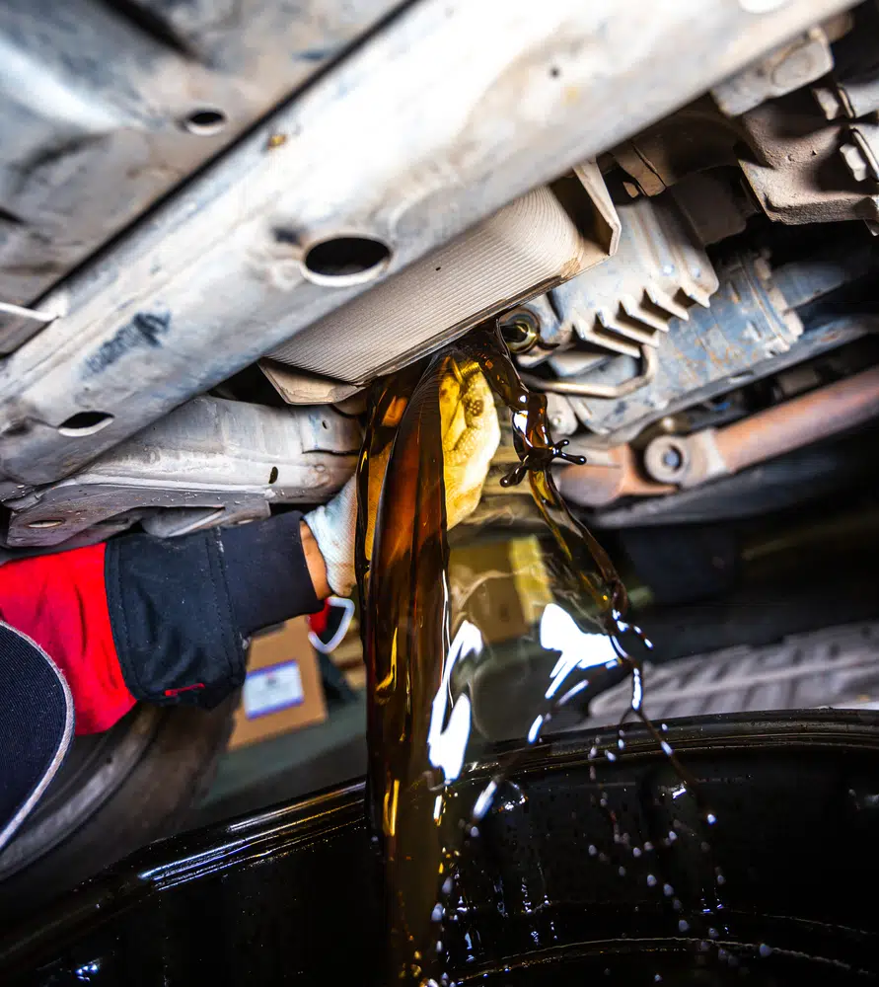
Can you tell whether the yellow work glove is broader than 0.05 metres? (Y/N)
Y.

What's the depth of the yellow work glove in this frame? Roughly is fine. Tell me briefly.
About 0.61 metres from the camera.

